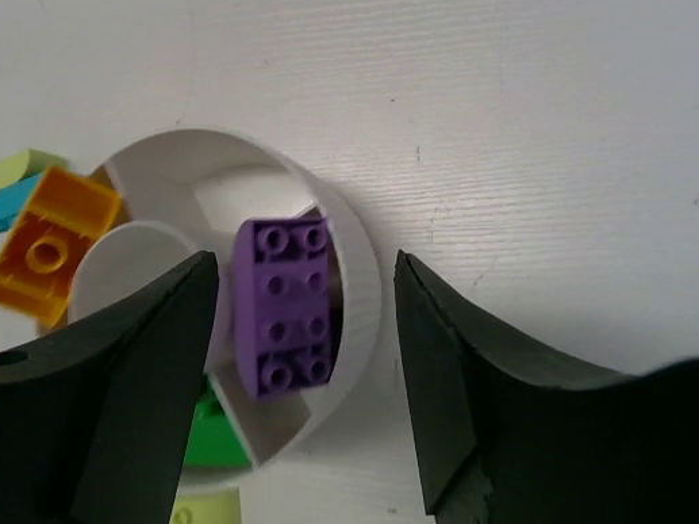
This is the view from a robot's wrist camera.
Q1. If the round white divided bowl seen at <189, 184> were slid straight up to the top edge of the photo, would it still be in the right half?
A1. no

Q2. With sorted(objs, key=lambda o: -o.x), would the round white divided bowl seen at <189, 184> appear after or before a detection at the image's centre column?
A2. after

